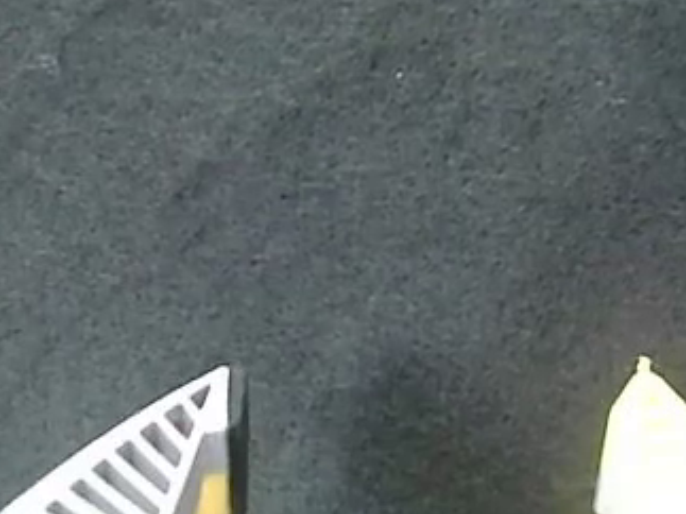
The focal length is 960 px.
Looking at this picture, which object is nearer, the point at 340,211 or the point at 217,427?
the point at 217,427

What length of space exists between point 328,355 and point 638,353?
1.73 inches

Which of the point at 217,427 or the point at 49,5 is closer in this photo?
the point at 217,427

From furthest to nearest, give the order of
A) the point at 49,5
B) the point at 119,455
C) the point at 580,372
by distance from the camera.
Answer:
the point at 49,5
the point at 580,372
the point at 119,455

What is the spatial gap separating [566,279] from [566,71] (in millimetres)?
31

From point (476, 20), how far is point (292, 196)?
0.127ft

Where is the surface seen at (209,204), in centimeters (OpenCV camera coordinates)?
(-2.1, -0.8, 15.3)

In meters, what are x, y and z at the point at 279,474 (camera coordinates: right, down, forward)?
(-0.010, 0.033, 0.145)

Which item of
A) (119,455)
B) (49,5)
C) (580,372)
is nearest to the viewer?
(119,455)

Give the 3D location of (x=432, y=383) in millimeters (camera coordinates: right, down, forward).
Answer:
(13, 18, 142)

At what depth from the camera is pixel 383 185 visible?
0.15m

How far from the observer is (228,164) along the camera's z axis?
153 millimetres

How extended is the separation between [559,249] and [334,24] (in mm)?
49

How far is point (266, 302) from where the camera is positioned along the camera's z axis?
149 mm

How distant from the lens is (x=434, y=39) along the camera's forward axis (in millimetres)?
148

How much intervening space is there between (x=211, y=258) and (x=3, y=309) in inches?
1.47

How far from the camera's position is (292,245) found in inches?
5.88

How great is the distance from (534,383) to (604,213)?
26mm

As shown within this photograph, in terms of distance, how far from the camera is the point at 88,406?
15.3 centimetres

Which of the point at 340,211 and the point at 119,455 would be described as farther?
the point at 340,211

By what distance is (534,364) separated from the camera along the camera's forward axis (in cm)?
14.0

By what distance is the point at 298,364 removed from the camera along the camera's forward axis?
0.481 feet

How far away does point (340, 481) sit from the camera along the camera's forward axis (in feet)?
0.47
